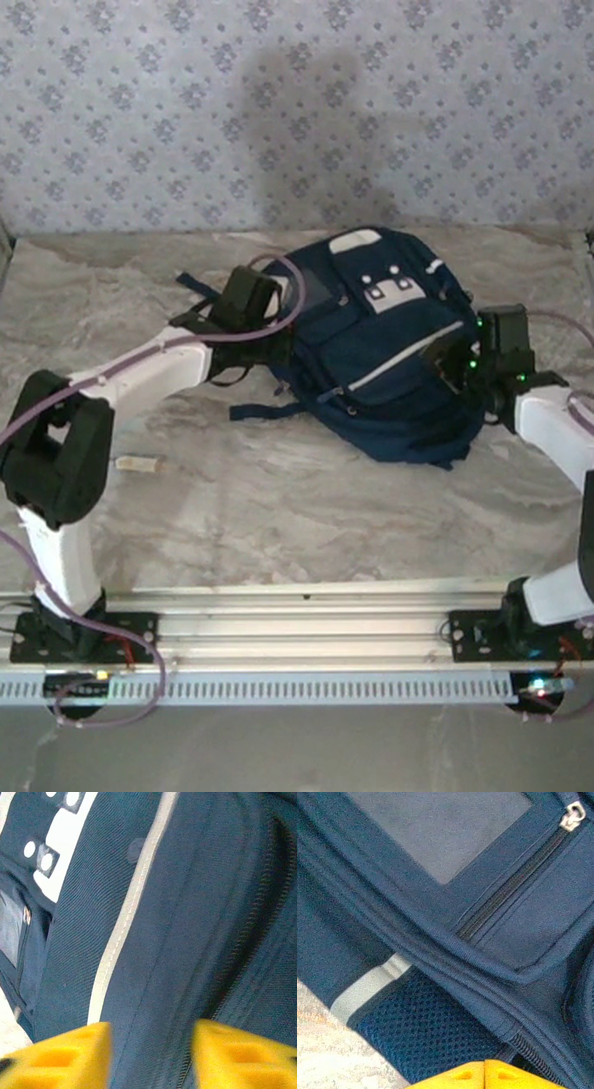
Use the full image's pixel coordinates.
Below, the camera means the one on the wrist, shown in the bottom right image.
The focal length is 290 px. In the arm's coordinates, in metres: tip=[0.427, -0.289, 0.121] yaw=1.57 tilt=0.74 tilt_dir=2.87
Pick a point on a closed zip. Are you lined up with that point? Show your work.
Closed zip: at (517, 885)
Spot straight below the gripper: (464, 1069)
Error right in the image ≈ 0.026 m
Error up in the image ≈ 0.091 m
Image right, in the arm's axes = (cos(yaw), sin(yaw)) = (cos(1.57), sin(1.57)) = (0.001, 1.000)
Image up, in the arm's axes = (-sin(yaw), cos(yaw)) = (-1.000, 0.001)
Move = error right × image right + error up × image up = 0.026 × (0.001, 1.000) + 0.091 × (-1.000, 0.001) = (-0.091, 0.026) m
Target = tip + move = (0.427, -0.289) + (-0.091, 0.026) = (0.336, -0.263) m
Distance to move = √((-0.091)² + 0.026²) = 0.095 m
Lined up (within 0.02 m)? 0.095 ≥ 0.02, so no
